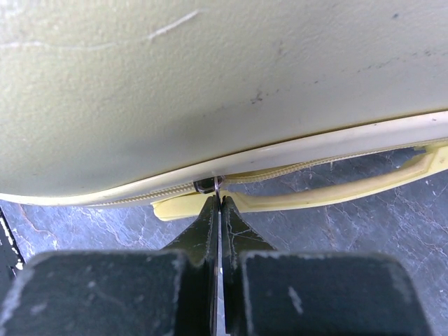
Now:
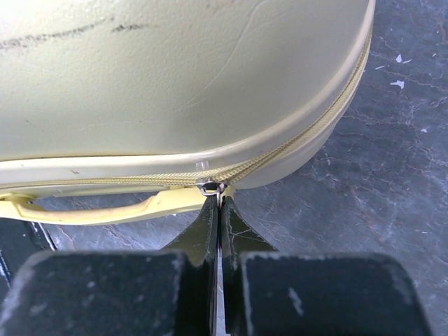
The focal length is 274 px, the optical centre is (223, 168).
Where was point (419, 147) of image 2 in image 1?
hidden
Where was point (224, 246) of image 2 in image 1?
on the gripper
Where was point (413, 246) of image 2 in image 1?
hidden
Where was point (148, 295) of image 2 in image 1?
on the gripper
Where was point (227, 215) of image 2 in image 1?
on the gripper
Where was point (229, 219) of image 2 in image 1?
on the gripper
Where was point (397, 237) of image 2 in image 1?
hidden
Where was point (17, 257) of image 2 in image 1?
out of view
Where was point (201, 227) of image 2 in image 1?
on the gripper
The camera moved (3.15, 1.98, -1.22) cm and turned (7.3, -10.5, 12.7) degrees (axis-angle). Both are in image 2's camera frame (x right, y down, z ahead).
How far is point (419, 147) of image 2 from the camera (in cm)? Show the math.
In image 1: hidden, so can't triangulate
Estimated depth ≈ 21.9 cm
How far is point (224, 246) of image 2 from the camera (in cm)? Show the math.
In image 1: it moves with the camera, so can't triangulate
Estimated depth ≈ 8.4 cm
